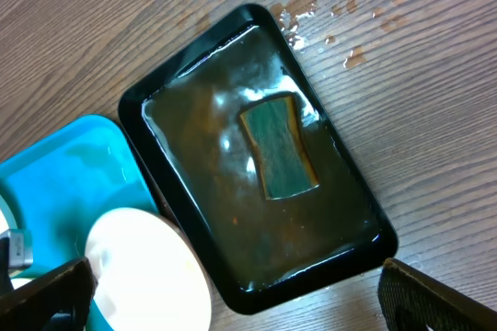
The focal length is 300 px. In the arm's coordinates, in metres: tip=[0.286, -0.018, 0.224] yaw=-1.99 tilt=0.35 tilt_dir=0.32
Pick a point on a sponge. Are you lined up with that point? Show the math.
Sponge: pixel (279, 145)
Going straight down, the gripper lands at: (288, 161)
Offset right in the image ≈ -0.010 m
Offset up in the image ≈ 0.017 m
Image right, in the arm's axes = (cos(yaw), sin(yaw)) = (cos(-1.99), sin(-1.99)) = (-0.407, -0.913)
Image up, in the arm's axes = (-sin(yaw), cos(yaw)) = (0.913, -0.407)
Move = offset right · image right + offset up · image up = -0.010 · (-0.407, -0.913) + 0.017 · (0.913, -0.407) = (0.020, 0.002) m
Target = tip + move = (0.286, -0.018) + (0.020, 0.002) = (0.306, -0.016) m
Distance to move = √(0.020² + 0.002²) = 0.02010 m
Lined up (within 0.02 m)? 0.02010 ≥ 0.02, so no
